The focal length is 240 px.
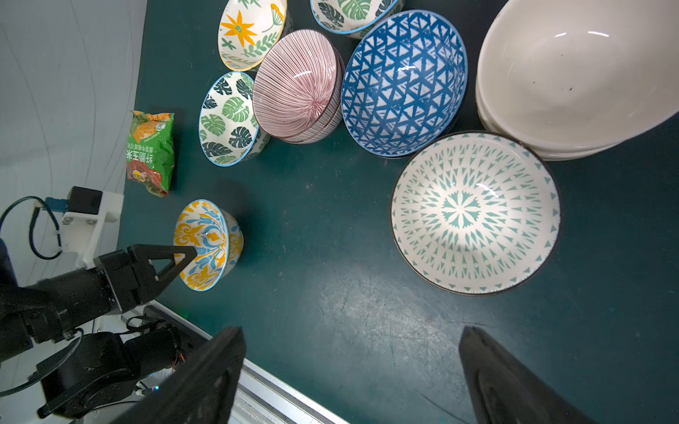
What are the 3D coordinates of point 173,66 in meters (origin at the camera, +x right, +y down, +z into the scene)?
(-0.345, -0.268, 0.483)

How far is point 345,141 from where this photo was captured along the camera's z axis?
31.3 centimetres

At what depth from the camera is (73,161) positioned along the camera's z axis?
1.624 feet

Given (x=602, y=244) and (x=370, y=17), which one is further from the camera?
(x=370, y=17)

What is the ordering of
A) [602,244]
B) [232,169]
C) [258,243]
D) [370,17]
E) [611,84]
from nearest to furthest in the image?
[611,84] → [602,244] → [370,17] → [258,243] → [232,169]

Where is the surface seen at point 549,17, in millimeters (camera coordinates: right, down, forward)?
(153, -132, 176)

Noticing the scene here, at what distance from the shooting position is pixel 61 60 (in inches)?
18.09

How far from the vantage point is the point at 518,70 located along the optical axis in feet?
0.65

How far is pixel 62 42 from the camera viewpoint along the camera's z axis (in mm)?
457

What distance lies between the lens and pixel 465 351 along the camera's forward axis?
0.301ft

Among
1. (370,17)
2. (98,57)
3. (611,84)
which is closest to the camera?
(611,84)

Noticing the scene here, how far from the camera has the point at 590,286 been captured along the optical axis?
0.684 feet

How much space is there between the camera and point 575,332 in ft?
0.69

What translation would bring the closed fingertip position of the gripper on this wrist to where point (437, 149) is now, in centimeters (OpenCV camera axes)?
(7.6, -9.5, 10.0)

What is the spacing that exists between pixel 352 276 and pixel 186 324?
342mm

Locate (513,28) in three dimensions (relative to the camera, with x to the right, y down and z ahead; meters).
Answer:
(0.127, -0.125, 0.177)

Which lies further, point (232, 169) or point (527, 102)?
point (232, 169)

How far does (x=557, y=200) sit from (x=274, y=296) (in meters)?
0.34

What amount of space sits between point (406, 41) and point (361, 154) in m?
0.12

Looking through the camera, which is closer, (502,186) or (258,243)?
(502,186)

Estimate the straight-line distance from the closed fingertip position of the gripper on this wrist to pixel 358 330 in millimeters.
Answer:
219

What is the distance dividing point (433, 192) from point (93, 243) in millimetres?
376

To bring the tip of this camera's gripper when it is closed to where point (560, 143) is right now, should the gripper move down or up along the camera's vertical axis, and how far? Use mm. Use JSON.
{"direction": "up", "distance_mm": 91}

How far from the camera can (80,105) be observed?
0.49m

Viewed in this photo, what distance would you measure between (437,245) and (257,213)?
267mm

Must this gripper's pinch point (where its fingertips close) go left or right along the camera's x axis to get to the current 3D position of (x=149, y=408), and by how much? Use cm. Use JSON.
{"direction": "left", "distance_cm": 4.8}

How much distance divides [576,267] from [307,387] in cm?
32.9
